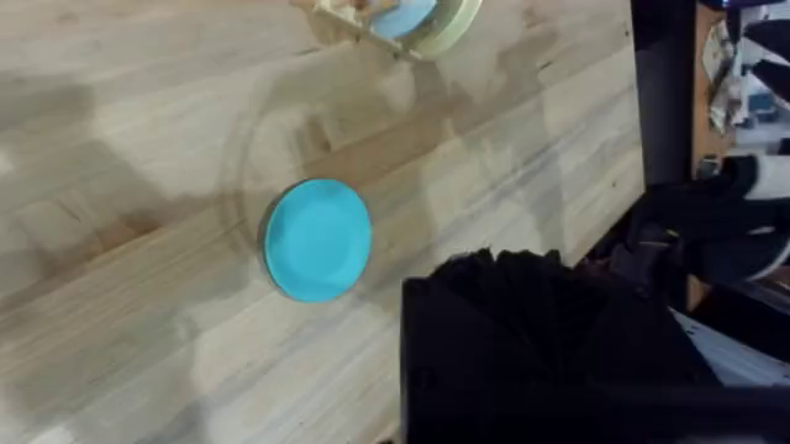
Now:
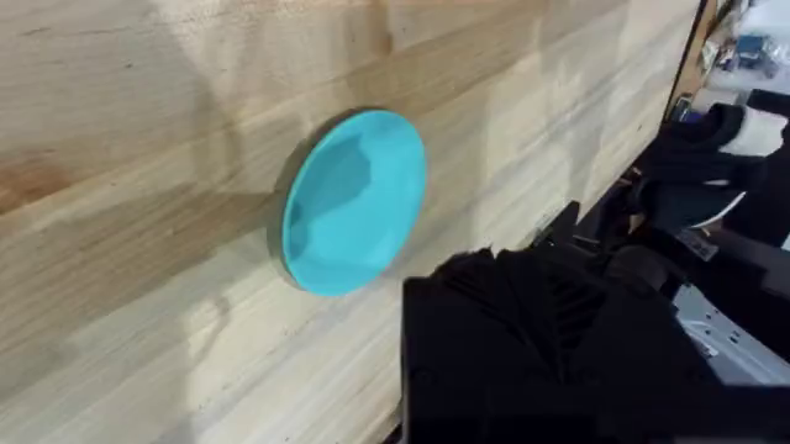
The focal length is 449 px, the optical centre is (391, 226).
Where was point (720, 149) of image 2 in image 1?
[746, 198]
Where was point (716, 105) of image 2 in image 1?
[725, 159]
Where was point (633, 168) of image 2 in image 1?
[669, 231]
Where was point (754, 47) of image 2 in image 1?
[767, 103]
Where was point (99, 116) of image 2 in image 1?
[172, 195]
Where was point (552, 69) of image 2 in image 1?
[477, 147]
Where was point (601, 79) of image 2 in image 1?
[538, 150]
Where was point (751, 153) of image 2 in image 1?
[780, 195]
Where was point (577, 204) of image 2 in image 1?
[556, 250]
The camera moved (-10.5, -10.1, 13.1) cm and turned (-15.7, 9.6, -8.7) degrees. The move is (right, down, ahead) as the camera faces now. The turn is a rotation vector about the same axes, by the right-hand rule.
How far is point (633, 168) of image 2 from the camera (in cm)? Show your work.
Match in image 1: (669, 231)
Lens distortion: small
With the camera's turn undone = (669, 231) rotated by (15.7, -9.6, 8.7) degrees = (584, 145)
Shift in x = 584 − 633 = -49 px
Pixels from centre = 584 − 391 = 193 px
Depth = (focal length × move right − pixels from centre × move ahead) / shift = (449 × (-10.5) − 193 × 13.1) / (-49) = (-4714.5 − 2528.3) / (-49) = -7242.8 / (-49) = 147.8 cm
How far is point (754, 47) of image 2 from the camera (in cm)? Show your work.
Match in image 1: (767, 103)
Lens distortion: small
With the camera's turn undone = (767, 103) rotated by (15.7, -9.6, 8.7) degrees = (704, 37)
Shift in x = 704 − 754 = -50 px
Pixels from centre = 704 − 391 = 313 px
Depth = (focal length × move right − pixels from centre × move ahead) / shift = (449 × (-10.5) − 313 × 13.1) / (-50) = (-4714.5 − 4100.3) / (-50) = -8814.8 / (-50) = 176.3 cm
